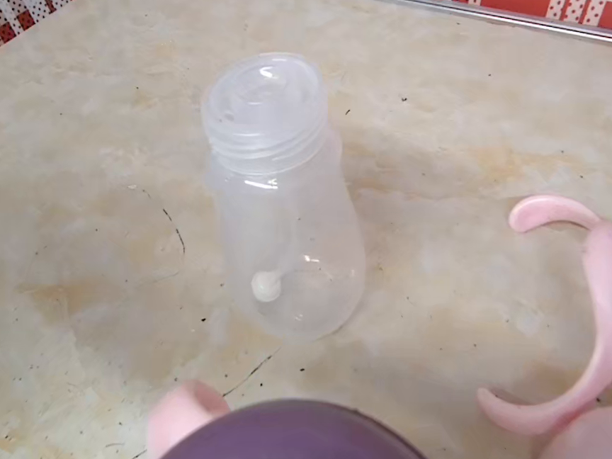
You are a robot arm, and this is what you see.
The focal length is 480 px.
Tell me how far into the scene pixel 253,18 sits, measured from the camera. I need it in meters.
0.535 meters

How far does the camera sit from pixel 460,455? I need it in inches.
9.1 inches

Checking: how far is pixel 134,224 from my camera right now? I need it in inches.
13.8 inches

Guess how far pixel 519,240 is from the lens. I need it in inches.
12.2 inches

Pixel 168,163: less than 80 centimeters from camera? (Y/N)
Y

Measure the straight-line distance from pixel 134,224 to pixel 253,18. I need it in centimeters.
29.0 centimeters

